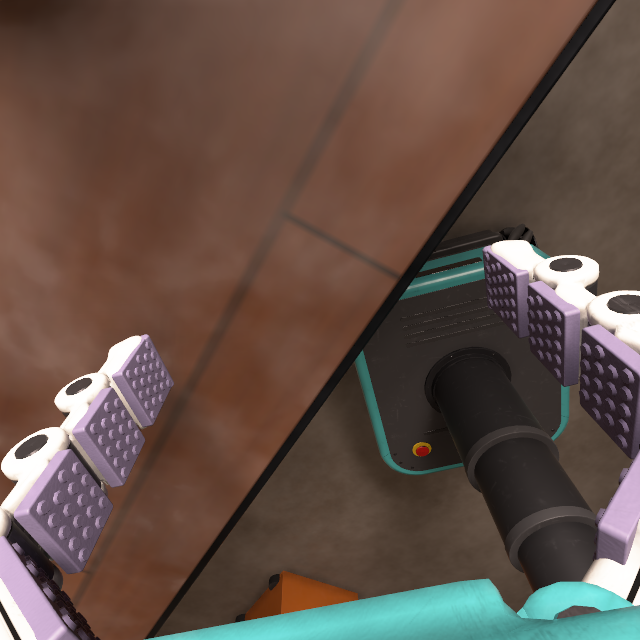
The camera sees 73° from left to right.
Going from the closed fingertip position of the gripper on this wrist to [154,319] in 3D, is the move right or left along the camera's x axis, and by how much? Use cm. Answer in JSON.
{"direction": "left", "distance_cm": 6.2}

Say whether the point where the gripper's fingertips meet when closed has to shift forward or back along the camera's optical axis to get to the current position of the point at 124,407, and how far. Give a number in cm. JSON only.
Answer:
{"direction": "back", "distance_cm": 2.3}

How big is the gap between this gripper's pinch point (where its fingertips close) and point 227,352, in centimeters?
4.4

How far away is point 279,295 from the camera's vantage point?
16.0cm

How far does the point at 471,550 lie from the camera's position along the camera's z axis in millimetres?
1672

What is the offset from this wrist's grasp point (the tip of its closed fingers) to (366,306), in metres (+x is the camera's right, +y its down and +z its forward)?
(0.019, -0.005, 0.014)

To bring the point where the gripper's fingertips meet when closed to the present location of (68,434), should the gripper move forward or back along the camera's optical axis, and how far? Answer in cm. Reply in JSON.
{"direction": "back", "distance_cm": 3.7}

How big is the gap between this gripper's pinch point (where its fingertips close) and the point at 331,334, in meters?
0.021

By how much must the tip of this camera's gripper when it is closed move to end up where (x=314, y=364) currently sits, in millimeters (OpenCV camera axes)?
(-1, 18, 26)

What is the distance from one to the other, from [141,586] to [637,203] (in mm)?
1258

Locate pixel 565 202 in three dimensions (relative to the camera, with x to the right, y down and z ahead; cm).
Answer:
(59.2, -28.3, 103.3)

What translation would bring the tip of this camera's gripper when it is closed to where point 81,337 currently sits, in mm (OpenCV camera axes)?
(-92, 7, 16)

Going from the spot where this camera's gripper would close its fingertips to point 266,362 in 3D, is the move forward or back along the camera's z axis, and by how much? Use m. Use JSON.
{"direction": "forward", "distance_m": 0.024}

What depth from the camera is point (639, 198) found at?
40.70 inches

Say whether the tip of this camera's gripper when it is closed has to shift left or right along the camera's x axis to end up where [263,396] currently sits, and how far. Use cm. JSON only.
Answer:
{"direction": "left", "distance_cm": 2.3}

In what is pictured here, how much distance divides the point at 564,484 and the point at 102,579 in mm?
649

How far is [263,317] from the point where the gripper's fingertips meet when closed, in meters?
0.025

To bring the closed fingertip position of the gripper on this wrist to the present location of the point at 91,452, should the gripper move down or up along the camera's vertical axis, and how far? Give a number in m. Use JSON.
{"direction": "down", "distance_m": 0.035}

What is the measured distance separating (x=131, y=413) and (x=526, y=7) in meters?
0.167

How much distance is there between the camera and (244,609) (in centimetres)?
181.9
